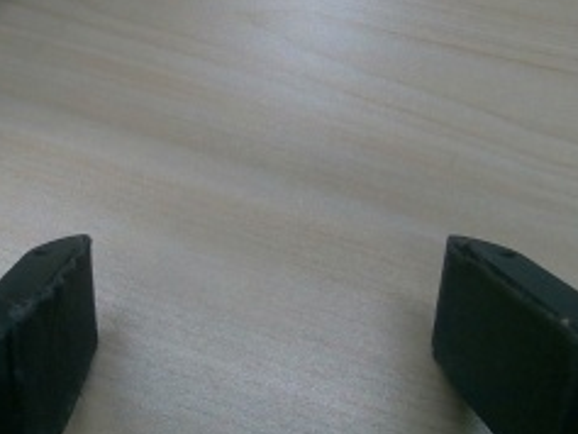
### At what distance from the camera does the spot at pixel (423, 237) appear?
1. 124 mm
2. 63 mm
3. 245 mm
1

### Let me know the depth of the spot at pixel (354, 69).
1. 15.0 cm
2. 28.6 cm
1

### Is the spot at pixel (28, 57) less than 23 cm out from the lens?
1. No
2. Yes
2

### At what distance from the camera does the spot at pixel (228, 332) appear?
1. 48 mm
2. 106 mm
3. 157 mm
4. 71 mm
2

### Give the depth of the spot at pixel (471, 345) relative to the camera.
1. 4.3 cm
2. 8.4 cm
2

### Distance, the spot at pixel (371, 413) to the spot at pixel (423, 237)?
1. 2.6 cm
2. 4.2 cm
2

